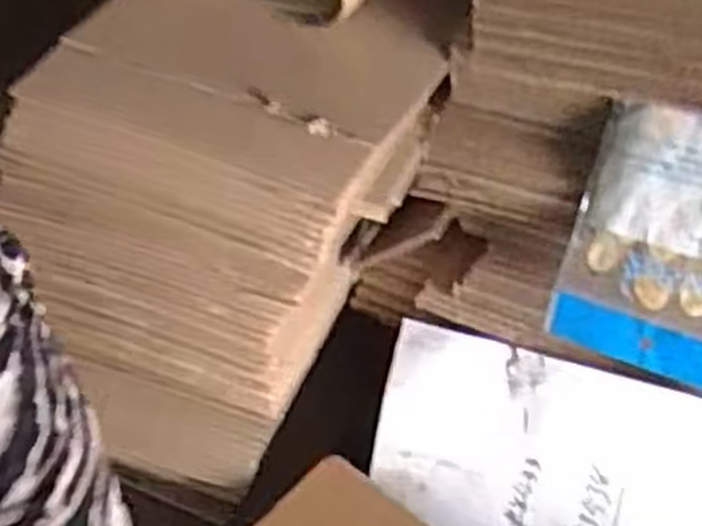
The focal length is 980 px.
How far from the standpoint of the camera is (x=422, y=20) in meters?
0.800

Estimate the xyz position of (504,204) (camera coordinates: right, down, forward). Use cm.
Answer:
(11.3, -4.3, 71.6)

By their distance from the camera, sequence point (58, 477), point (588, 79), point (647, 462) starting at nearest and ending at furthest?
point (58, 477)
point (588, 79)
point (647, 462)

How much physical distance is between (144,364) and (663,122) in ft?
1.444

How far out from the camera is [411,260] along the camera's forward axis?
2.680 feet

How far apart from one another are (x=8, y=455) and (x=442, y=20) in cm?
54.4

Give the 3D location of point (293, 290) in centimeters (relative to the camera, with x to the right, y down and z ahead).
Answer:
(-4.1, 2.0, 69.9)

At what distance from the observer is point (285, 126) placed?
2.231 ft

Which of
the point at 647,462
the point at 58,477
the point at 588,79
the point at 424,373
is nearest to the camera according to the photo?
the point at 58,477

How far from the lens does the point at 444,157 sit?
0.720 meters

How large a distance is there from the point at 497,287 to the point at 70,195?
334 millimetres

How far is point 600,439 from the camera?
0.713 m

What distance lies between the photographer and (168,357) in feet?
2.551

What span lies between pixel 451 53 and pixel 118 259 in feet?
0.983

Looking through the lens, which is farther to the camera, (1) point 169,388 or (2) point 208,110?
(1) point 169,388

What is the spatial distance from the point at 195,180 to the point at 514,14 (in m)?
0.248

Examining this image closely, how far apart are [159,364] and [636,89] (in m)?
0.421

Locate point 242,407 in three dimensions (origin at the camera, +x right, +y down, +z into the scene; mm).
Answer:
(-84, 112, 758)

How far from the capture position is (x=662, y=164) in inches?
24.80

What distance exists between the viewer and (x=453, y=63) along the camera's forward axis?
0.712 meters

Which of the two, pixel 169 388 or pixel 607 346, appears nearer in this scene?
pixel 607 346

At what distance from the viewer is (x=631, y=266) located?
0.648 meters

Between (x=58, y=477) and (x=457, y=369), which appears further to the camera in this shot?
(x=457, y=369)
